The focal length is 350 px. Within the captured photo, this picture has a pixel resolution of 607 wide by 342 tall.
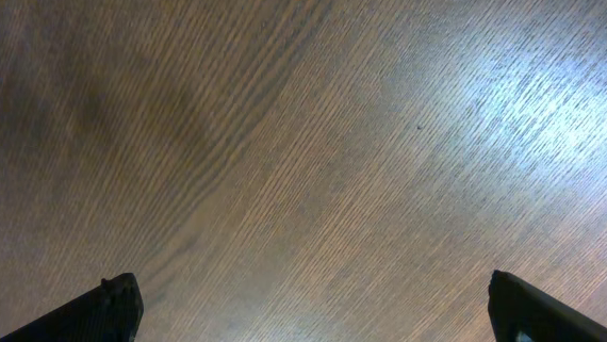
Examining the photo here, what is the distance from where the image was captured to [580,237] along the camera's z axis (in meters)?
0.24

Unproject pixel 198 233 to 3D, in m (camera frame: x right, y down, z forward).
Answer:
(-0.070, 0.042, 0.231)

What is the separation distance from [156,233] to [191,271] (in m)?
0.04

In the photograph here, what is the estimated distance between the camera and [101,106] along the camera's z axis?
0.20 meters

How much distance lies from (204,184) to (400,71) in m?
0.14

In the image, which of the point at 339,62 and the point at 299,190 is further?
the point at 299,190

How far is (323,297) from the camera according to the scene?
255mm

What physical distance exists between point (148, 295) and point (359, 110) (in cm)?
19.5

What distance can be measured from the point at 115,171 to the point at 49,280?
0.10 m

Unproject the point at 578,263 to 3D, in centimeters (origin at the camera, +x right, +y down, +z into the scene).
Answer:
(20.4, 6.9, 25.3)

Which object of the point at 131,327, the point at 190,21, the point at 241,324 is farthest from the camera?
the point at 241,324

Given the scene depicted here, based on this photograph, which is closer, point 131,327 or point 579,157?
point 131,327

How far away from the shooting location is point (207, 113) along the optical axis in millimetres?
202

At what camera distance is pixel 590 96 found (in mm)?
206

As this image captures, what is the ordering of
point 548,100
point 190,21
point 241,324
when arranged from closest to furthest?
point 190,21 → point 548,100 → point 241,324

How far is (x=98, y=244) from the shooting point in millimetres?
231

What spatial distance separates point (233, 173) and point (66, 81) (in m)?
0.11

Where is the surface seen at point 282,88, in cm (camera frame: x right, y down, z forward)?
(-1.2, -4.7, 19.8)

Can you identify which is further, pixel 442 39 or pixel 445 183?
pixel 445 183

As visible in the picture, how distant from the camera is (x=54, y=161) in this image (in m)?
0.21

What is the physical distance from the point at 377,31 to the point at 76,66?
0.17 m

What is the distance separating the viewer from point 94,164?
0.691 feet

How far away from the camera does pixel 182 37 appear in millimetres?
186
